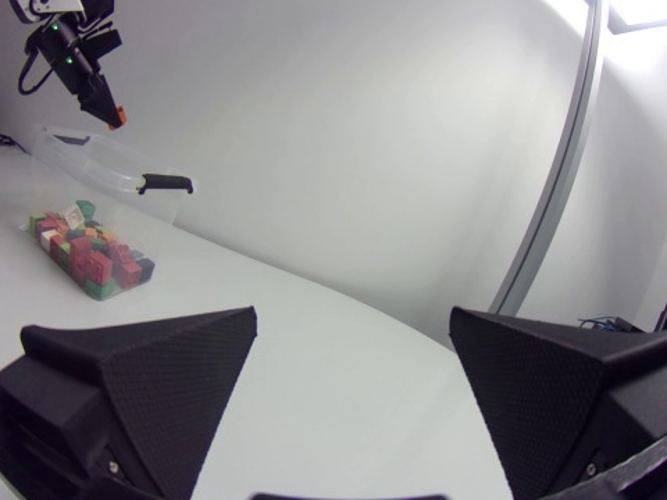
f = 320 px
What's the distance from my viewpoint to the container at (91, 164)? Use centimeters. approximately 27.5 centimeters
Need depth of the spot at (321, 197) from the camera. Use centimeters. approximately 78.6 centimeters
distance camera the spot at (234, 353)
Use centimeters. approximately 8.8 centimeters
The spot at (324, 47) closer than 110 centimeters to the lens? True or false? true
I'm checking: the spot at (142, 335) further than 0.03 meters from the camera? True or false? true
